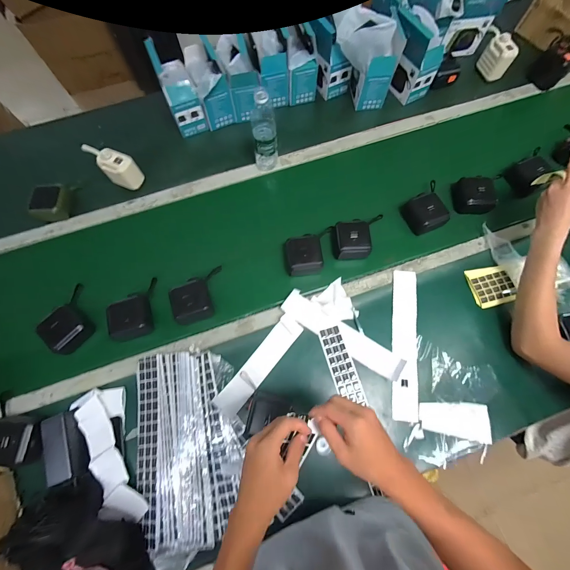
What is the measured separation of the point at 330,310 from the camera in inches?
26.82

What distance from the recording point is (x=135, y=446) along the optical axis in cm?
61.1

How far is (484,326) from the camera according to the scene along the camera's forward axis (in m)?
0.676

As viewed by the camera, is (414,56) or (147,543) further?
(414,56)

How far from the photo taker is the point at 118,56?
1.896 meters

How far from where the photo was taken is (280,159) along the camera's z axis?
831 mm

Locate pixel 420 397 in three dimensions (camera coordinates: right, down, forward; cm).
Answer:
(30.2, 25.2, 62.2)

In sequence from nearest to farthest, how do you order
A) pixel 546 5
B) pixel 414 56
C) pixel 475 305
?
pixel 475 305, pixel 414 56, pixel 546 5

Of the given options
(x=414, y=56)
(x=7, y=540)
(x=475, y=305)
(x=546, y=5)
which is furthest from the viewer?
(x=546, y=5)

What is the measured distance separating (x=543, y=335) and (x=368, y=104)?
0.786m

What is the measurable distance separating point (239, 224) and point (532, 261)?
74.7 cm

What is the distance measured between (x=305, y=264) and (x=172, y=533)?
23.87 inches

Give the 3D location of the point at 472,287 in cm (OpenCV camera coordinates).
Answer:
(47.0, 0.7, 69.6)

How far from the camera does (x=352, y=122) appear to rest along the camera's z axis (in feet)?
3.131

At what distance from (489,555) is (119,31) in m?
2.235

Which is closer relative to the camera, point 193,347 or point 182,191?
point 193,347

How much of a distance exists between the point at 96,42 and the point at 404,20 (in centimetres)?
207.1

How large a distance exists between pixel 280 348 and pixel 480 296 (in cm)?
51.1

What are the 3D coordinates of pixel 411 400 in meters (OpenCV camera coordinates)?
(0.280, 0.256, 0.618)

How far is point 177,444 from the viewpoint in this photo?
0.589 metres

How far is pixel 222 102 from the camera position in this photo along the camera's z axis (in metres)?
0.803

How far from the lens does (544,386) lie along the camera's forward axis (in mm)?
618

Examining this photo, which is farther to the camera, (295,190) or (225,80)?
(295,190)
